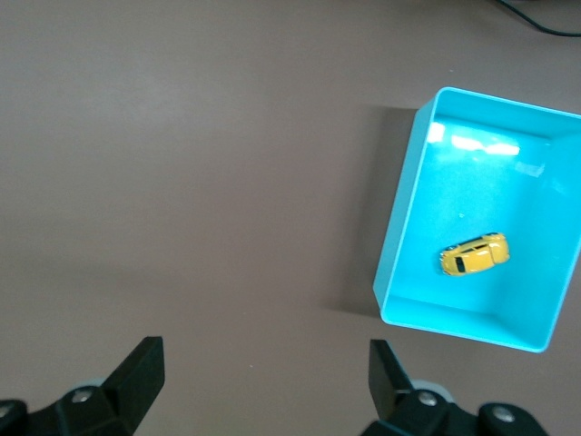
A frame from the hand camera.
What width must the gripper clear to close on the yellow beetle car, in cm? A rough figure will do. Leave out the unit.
5

